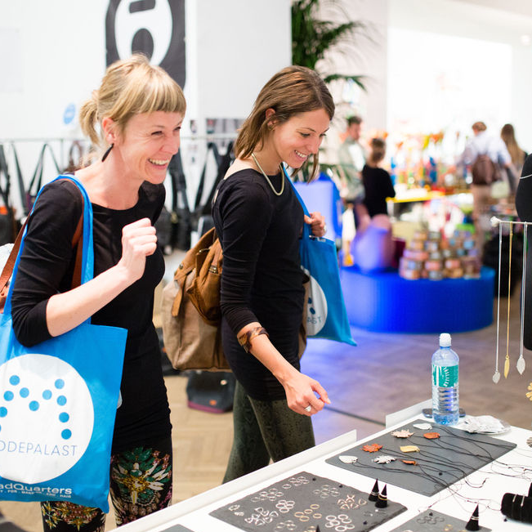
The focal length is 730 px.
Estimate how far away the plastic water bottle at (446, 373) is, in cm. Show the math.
Opposite edges: (445, 333), (446, 425)
Real size ≈ 25.6 cm
Apparent size = √((446 - 445)² + (425 - 333)²) = 92 px
Distance from the camera = focal length × real size / apparent size = 730 × 25.6 / 92 = 203.1 cm
